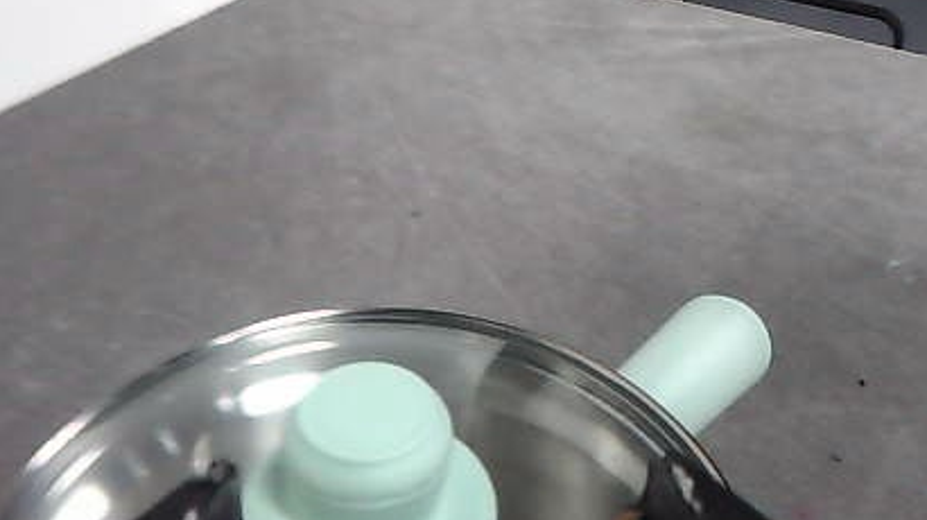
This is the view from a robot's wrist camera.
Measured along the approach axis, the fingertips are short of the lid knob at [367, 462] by 0.041 m.
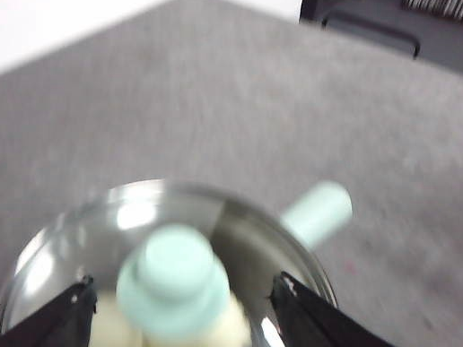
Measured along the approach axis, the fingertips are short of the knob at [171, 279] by 0.022 m.
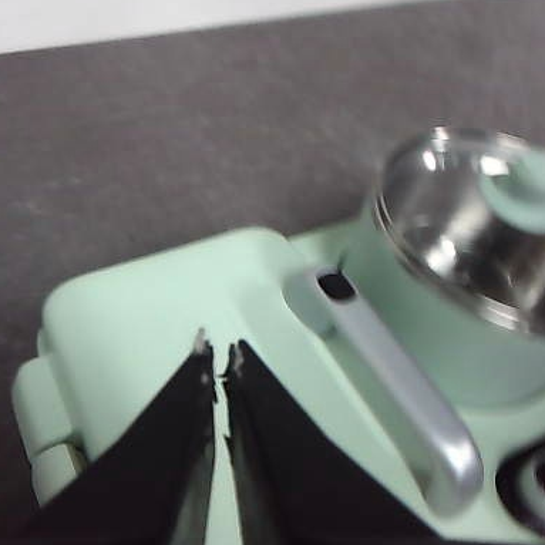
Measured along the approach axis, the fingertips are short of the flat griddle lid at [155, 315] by 0.206 m.
